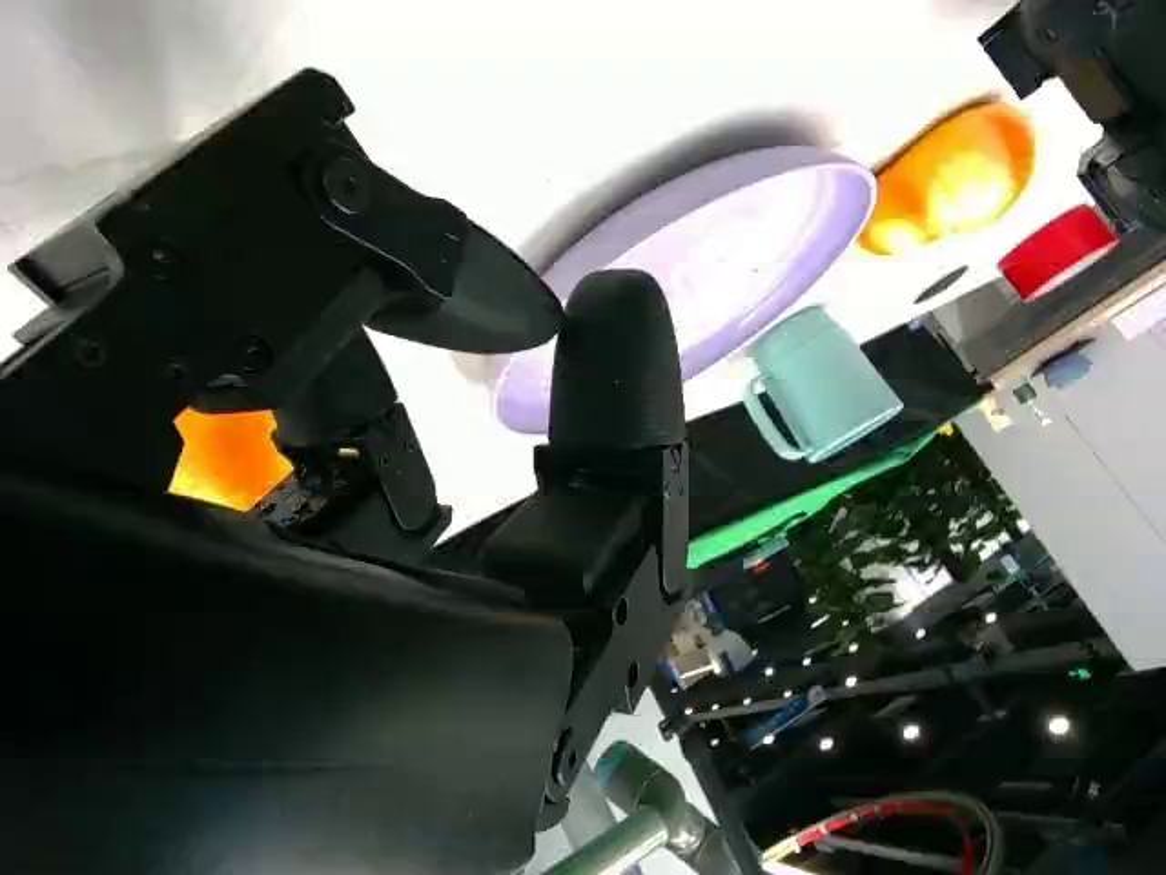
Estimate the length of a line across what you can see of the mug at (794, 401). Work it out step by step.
Actual size ~ 9.4 cm
Opposite edges: (759, 430), (861, 350)
Size in pixels = sqrt((861 - 759)**2 + (430 - 350)**2) = 130 px
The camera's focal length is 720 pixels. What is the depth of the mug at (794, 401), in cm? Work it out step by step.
Depth = focal length * actual size / size in pixels = 720 * 9.4 / 130 = 52.1 cm
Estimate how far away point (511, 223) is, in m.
0.232
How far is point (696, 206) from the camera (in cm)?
23.3
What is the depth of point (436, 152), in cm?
18.5
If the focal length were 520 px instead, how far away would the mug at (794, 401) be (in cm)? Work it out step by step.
Depth = focal length * actual size / size in pixels = 520 * 9.4 / 130 = 37.6 cm
